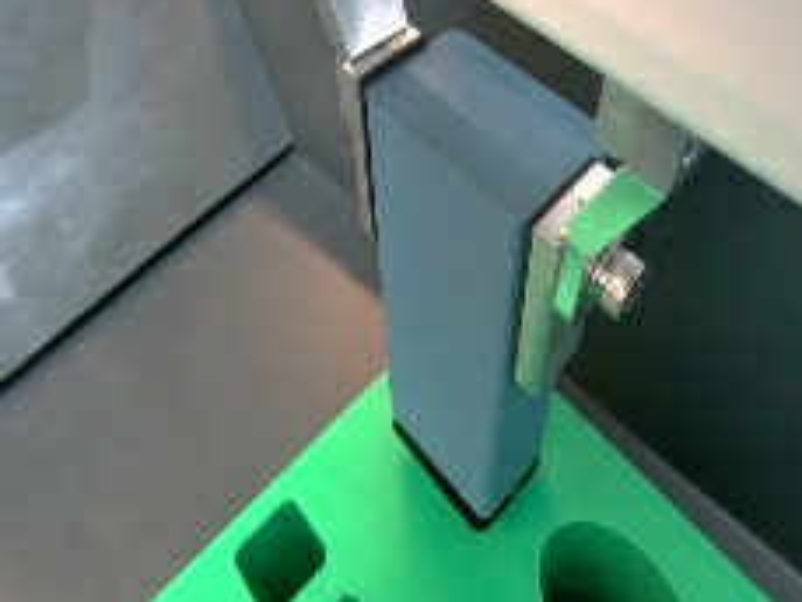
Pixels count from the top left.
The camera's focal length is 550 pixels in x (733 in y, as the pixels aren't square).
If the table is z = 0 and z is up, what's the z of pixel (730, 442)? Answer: 22 mm
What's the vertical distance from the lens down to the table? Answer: 230 mm
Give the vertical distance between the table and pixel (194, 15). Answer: 63 mm
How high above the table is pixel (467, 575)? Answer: 49 mm
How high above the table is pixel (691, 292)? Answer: 58 mm
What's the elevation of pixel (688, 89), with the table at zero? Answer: 188 mm
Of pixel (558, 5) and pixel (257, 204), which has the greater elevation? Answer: pixel (558, 5)
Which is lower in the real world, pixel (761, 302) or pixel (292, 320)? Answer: pixel (292, 320)
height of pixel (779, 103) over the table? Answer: 189 mm
